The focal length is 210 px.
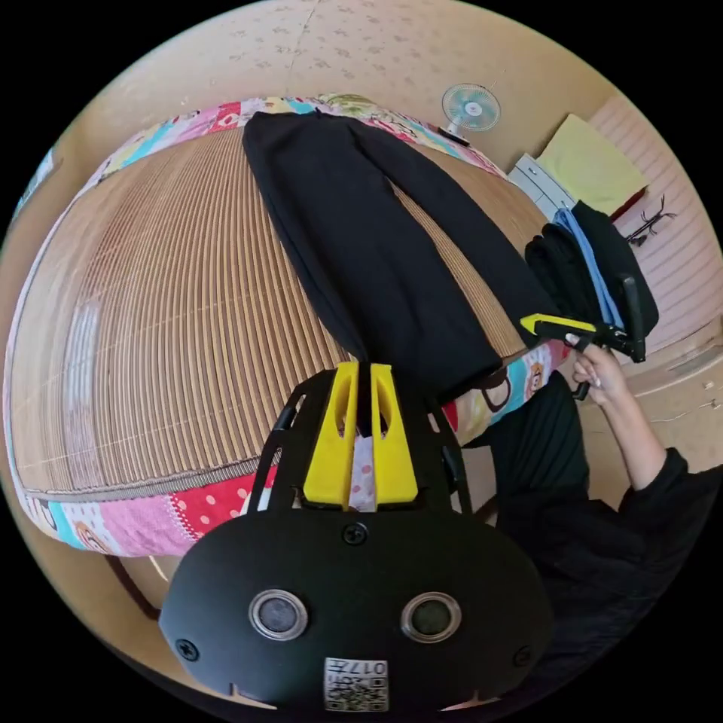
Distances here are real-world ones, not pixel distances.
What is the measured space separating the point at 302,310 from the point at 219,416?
0.116 metres

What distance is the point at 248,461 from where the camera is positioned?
0.139m

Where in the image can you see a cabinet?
(538, 185)

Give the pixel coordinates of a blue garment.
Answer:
(595,263)

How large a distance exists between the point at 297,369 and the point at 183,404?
0.338ft

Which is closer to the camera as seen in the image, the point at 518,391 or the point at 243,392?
the point at 243,392

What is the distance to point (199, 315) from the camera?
158 mm

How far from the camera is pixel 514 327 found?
11.06 inches

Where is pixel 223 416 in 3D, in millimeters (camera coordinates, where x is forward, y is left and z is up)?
(143, 111, -35)

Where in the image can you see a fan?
[471, 107]

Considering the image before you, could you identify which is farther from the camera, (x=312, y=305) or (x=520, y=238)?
(x=520, y=238)

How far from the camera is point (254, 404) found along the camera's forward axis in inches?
6.00

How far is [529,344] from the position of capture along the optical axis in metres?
0.276

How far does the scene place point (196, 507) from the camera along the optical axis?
11.7cm

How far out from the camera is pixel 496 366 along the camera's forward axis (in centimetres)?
23.2

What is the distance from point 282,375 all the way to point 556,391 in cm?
54.3

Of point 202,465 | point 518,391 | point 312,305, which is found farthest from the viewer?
point 518,391

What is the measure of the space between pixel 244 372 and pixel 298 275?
10.5 cm

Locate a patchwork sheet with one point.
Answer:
[136,520]

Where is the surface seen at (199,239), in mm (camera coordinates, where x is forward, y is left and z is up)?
(178, 196, 156)

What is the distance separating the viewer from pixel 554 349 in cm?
32.0

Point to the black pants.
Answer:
(361, 225)

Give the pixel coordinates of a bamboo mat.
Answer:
(166, 301)
